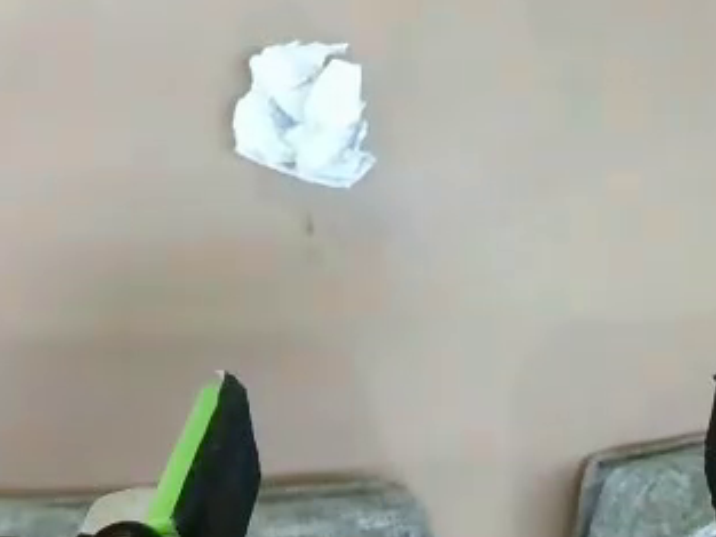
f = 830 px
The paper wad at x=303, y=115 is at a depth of 31.5cm.
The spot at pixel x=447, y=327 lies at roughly 36.3cm from the camera.
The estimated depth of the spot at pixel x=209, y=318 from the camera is 34.5cm.
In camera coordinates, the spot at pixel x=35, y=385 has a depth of 33.4cm.
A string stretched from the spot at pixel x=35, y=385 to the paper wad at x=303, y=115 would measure 16.1cm.
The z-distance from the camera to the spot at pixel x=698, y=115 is 37.6cm.
